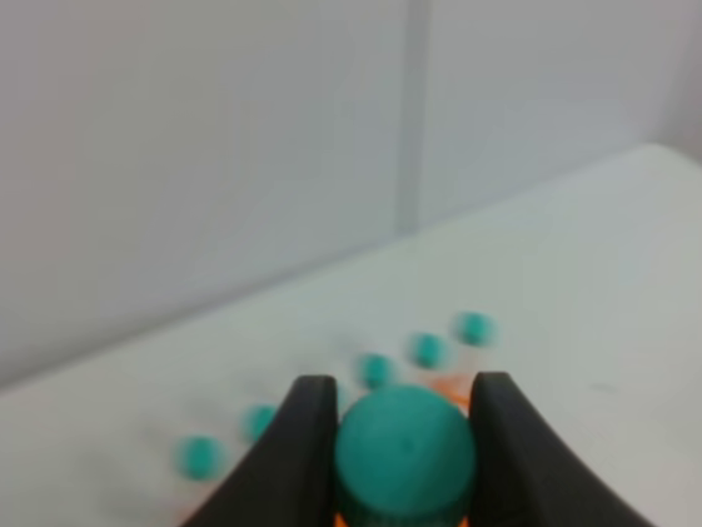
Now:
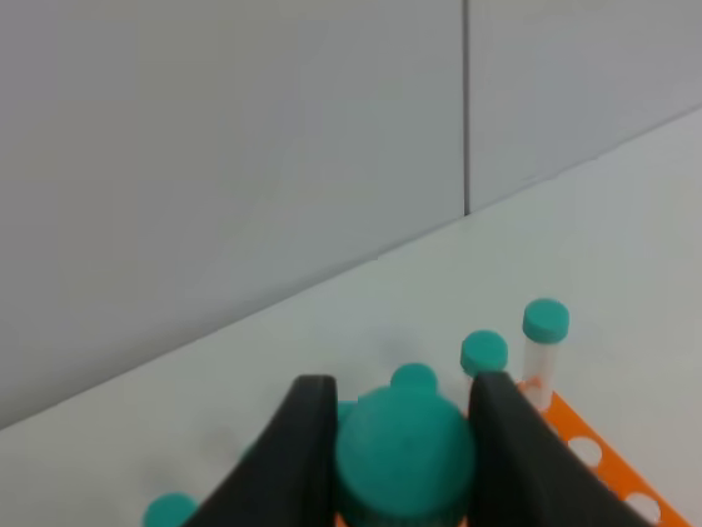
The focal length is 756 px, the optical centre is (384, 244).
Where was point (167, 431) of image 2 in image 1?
[244, 342]
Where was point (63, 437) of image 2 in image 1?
[158, 335]
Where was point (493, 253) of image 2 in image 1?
[525, 231]
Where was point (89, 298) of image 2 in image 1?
[198, 225]
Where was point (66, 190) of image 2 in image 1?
[200, 137]
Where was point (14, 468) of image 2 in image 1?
[119, 355]
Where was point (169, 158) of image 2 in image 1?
[281, 120]
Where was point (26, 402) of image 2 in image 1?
[133, 302]
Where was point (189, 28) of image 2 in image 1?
[318, 17]
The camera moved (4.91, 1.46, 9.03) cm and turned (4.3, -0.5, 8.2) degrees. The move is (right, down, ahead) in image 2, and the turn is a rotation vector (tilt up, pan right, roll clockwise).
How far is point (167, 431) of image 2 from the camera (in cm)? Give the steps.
In image 1: (244, 342)
Lens distortion: small
With the camera's turn undone = (244, 342) rotated by (-4.3, 0.5, -8.2) degrees = (269, 419)
Parallax in x = 269 - 167 = 102 px
Pixels from centre = 269 - 384 = -115 px
Depth = (focal length × move right - pixels from centre × move ahead) / parallax = (756 × 4.91 - (-115) × 9.03) / 102 = (3711.96 - (-1038.45)) / 102 = 4750.41 / 102 = 46.6 cm
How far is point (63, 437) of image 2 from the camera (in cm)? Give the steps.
In image 1: (158, 335)
Lens distortion: small
With the camera's turn undone = (158, 335) rotated by (-4.3, 0.5, -8.2) degrees = (182, 424)
Parallax in x = 182 - 63 = 119 px
Pixels from centre = 182 - 384 = -202 px
Depth = (focal length × move right - pixels from centre × move ahead) / parallax = (756 × 4.91 - (-202) × 9.03) / 119 = (3711.96 - (-1824.06)) / 119 = 5536.02 / 119 = 46.5 cm
